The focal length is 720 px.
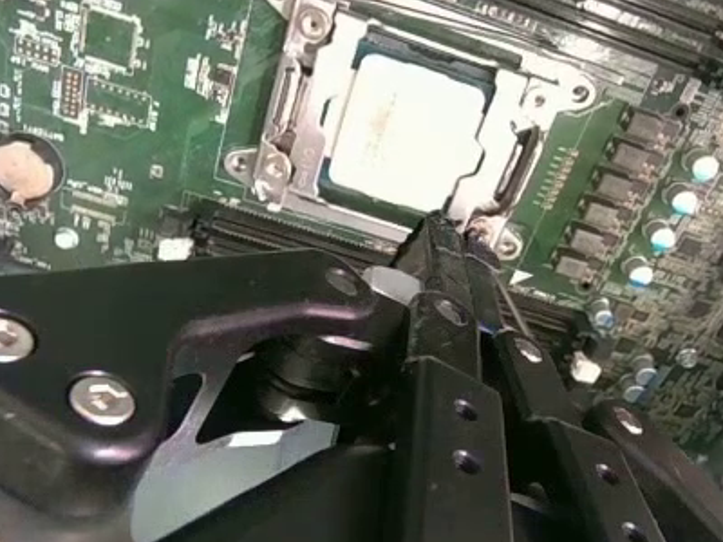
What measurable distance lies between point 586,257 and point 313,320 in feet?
0.532

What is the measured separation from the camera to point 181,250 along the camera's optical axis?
0.771 feet

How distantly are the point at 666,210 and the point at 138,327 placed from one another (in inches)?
7.83

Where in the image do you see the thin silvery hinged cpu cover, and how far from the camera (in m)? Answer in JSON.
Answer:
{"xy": [288, 87], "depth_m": 0.215}

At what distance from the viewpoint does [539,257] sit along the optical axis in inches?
9.66

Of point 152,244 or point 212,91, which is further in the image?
point 152,244

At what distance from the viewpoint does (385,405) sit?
0.101 m

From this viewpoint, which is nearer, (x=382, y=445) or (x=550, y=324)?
(x=382, y=445)

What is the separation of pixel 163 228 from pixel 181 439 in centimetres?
14.9

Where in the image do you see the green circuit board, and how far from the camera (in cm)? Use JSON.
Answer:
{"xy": [111, 73], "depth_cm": 22.5}

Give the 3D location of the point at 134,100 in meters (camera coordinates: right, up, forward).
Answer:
(-0.070, 0.053, 0.228)

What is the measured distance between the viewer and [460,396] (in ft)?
0.305

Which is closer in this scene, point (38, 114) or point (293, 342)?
point (293, 342)

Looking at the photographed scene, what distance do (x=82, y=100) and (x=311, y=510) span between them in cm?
19.2

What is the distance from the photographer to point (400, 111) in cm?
21.5

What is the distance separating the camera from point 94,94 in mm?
228

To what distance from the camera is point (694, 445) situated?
0.925 ft

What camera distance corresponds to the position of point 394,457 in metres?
0.083

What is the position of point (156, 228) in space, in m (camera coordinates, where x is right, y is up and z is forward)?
(-0.070, 0.014, 0.250)

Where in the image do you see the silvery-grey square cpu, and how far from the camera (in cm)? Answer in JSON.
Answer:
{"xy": [402, 134], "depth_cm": 21.9}
